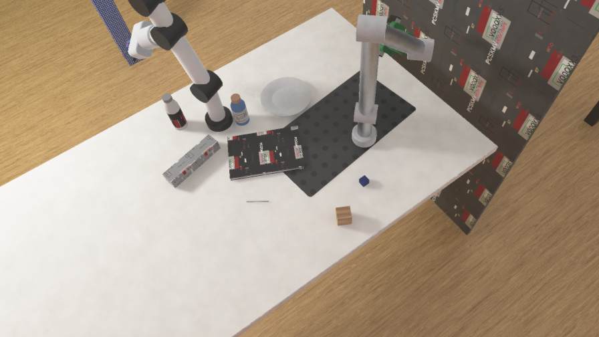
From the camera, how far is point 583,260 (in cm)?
202.7

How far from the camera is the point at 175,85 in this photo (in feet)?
9.281

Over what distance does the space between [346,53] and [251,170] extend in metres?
0.581

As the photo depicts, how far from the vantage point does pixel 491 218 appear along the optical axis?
7.131 ft

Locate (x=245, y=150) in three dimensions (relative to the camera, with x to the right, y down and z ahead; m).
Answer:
(-0.172, -0.056, 1.369)

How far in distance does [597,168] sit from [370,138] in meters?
1.645

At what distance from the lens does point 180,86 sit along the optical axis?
111.11 inches

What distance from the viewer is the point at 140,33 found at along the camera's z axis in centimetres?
123.2

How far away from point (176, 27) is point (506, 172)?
1261 millimetres

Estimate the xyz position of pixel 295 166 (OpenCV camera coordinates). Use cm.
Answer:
(-1.3, -0.7, 132.4)

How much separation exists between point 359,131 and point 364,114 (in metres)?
0.097

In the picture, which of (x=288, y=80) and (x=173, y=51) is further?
(x=288, y=80)

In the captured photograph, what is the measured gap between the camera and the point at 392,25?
1.287 meters

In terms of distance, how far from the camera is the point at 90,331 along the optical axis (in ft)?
3.703

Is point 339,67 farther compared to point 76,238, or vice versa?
point 339,67

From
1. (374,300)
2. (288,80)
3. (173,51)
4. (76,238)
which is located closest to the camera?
(173,51)

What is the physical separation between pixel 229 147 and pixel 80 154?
19.92 inches

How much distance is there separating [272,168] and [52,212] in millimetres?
687

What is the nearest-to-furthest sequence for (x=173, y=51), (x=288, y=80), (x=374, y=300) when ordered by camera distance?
1. (x=173, y=51)
2. (x=288, y=80)
3. (x=374, y=300)

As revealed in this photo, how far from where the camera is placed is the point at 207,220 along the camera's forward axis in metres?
1.268

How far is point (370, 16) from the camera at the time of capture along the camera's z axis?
95.8 centimetres

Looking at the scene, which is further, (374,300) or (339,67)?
(374,300)

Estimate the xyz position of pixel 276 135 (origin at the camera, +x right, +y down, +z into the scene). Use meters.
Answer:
(-0.074, -0.106, 1.390)
